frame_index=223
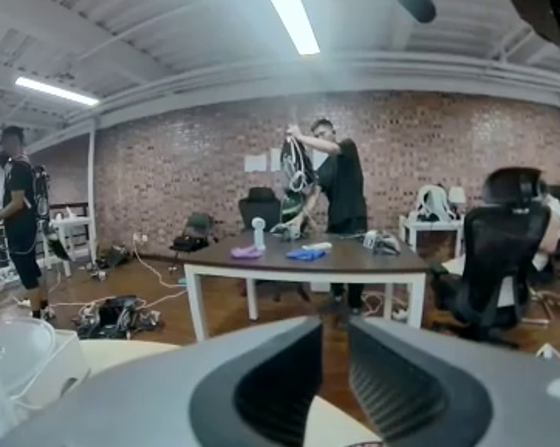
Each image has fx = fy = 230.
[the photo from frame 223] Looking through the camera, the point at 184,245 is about 292 cm away.
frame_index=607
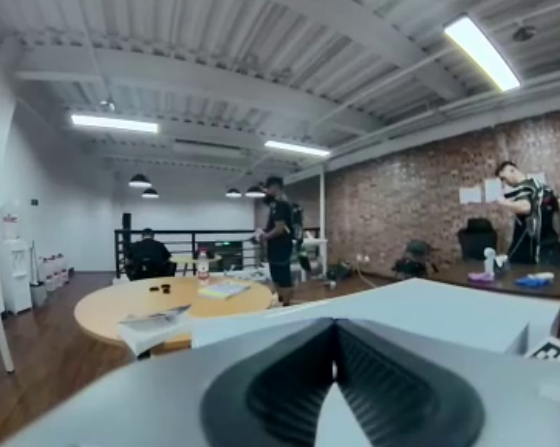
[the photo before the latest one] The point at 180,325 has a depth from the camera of 176 cm.
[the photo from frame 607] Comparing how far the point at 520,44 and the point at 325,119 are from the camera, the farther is the point at 325,119.
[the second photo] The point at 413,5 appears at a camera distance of 123 cm.
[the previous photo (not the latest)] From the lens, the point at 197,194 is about 320 cm away.
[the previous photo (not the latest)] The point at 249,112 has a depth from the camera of 288 cm.
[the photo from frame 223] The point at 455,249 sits 241 cm from the camera.
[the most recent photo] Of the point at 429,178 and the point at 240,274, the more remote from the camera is the point at 240,274.
